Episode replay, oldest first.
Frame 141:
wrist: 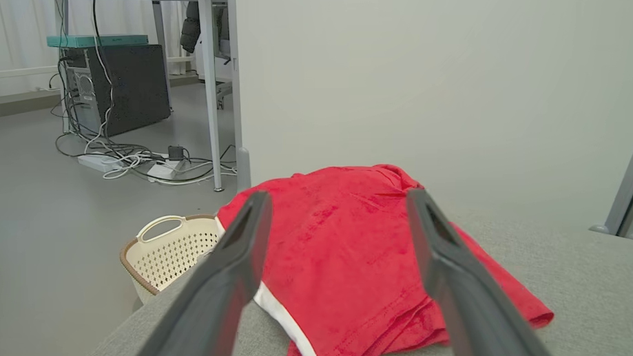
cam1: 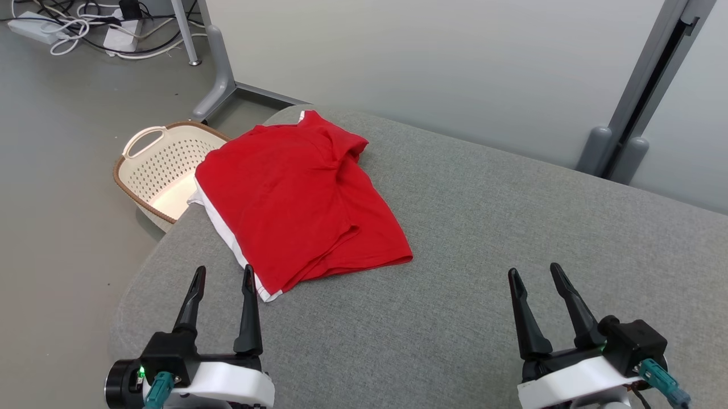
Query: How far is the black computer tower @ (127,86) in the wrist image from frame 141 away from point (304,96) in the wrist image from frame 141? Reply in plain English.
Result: Approximately 162cm.
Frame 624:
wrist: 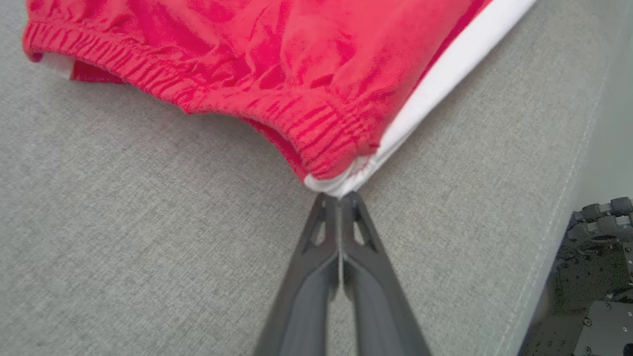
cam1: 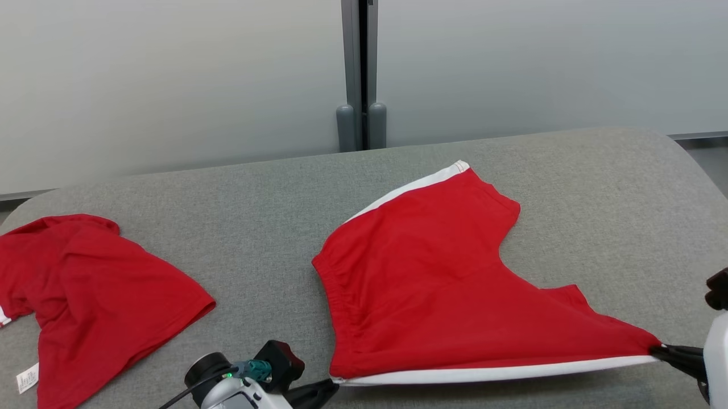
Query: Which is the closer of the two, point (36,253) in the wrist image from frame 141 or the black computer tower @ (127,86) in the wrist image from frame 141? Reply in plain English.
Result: Point (36,253) in the wrist image from frame 141 is closer.
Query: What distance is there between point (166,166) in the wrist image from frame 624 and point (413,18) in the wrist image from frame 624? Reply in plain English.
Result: About 13cm, straight-line.
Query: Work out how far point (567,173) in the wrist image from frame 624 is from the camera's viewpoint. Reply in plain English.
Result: Maybe 19cm.
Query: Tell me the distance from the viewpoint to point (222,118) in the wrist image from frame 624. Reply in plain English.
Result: Depth: 18cm.
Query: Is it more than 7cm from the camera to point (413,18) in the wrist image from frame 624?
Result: yes
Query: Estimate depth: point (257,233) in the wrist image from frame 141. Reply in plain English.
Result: Depth: 9cm.
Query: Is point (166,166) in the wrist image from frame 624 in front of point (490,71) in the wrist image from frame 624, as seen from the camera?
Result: yes
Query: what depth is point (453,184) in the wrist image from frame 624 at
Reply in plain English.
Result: Point (453,184) in the wrist image from frame 624 sits about 18cm away.
